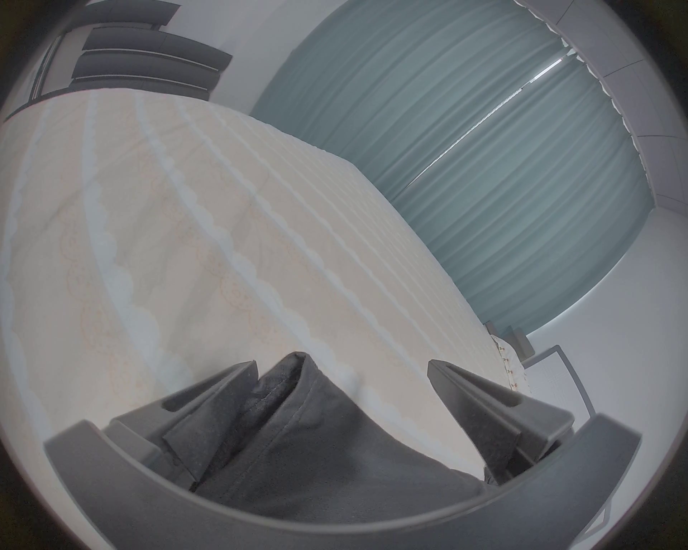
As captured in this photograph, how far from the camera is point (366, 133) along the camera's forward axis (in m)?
1.139

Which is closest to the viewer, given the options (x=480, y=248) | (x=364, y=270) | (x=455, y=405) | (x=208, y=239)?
(x=455, y=405)

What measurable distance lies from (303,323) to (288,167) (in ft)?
0.974

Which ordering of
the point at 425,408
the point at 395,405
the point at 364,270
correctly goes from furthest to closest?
the point at 364,270, the point at 425,408, the point at 395,405

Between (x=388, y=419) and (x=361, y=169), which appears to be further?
(x=361, y=169)

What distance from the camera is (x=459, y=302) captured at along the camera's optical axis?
783 millimetres

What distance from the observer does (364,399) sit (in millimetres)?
128

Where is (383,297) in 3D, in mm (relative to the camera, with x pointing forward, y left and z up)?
(251, -57, -31)

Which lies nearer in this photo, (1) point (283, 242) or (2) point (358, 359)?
(2) point (358, 359)

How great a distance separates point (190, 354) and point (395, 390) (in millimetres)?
167

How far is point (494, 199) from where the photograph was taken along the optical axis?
3.290ft

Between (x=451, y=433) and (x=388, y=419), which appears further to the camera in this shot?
(x=451, y=433)

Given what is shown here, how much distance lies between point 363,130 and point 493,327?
1877mm

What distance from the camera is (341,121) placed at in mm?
1164

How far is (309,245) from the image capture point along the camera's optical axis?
20.4cm

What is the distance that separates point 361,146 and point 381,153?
0.160 metres

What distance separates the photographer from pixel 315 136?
1.281 meters

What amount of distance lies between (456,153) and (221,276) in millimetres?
1461

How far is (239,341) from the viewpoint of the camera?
0.313 ft

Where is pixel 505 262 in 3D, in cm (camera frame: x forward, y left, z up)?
(112.4, -122.5, 9.4)

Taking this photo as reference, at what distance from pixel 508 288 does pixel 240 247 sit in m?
1.763

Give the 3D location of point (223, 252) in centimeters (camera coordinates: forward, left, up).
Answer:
(12.0, 8.6, 1.6)

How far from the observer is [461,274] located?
1.281 meters
